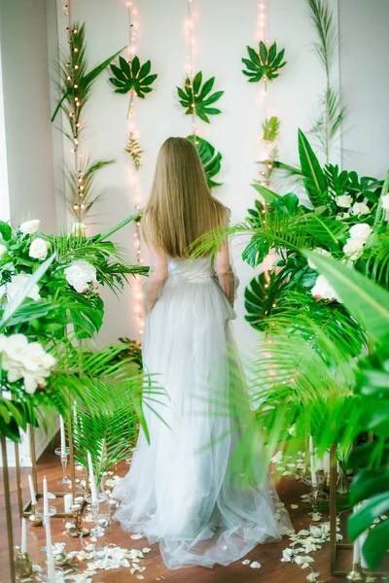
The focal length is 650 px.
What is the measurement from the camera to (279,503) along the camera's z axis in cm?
295

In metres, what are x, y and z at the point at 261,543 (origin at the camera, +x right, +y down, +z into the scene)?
(0.27, 1.04, 2.66)

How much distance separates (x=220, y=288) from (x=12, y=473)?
64.8 inches

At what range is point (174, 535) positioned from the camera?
266cm

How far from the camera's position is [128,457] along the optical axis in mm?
3672

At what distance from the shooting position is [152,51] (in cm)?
422

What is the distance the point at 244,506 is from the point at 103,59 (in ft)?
9.66

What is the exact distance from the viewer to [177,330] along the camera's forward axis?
288 cm

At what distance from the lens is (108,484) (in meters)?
3.29

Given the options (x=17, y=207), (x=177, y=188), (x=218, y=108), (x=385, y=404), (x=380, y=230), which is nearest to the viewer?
(x=385, y=404)

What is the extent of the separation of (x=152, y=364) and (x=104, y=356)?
4.45ft

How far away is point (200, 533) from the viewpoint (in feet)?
8.69

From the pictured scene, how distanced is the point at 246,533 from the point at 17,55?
275 centimetres

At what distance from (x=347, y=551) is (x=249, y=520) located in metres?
0.41

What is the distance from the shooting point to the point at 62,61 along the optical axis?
13.8 ft

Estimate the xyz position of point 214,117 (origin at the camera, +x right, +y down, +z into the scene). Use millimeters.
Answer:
(130, -1136, 4223)

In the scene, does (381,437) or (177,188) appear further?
(177,188)

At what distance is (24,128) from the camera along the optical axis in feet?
12.2

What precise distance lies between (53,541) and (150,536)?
412 millimetres

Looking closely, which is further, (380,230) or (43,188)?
(43,188)

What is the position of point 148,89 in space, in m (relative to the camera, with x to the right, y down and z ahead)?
(-0.30, -1.30, 4.20)

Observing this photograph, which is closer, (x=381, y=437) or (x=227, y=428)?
(x=381, y=437)

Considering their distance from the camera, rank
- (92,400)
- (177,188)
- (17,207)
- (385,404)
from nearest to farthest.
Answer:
(385,404)
(92,400)
(177,188)
(17,207)
